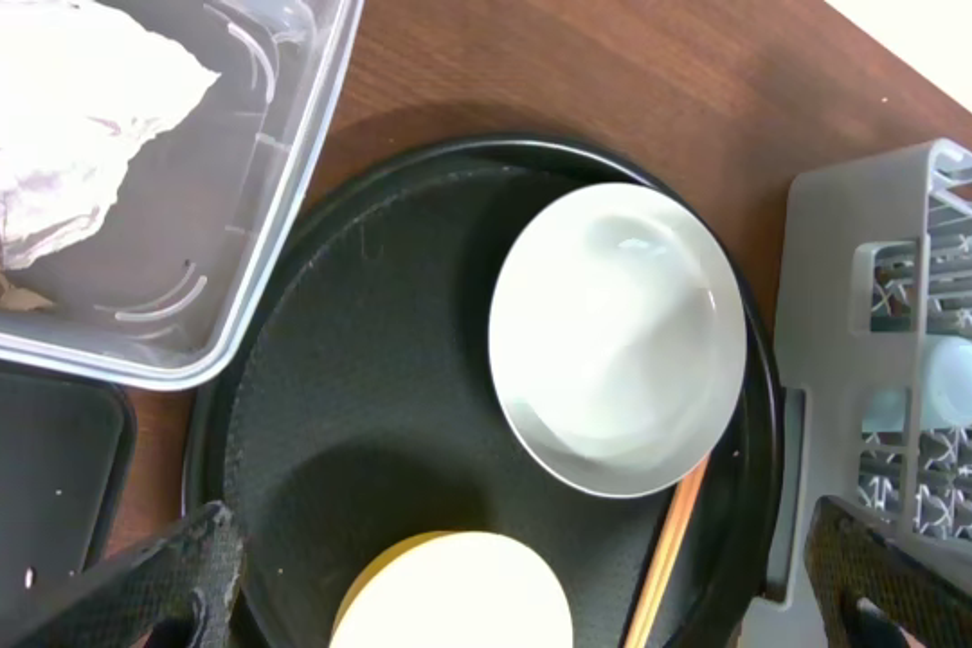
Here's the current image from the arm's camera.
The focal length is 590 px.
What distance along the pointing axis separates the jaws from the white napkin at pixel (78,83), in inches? 6.7 inches
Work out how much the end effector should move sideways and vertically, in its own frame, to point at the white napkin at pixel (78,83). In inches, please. 6.9 inches left, then 2.3 inches up
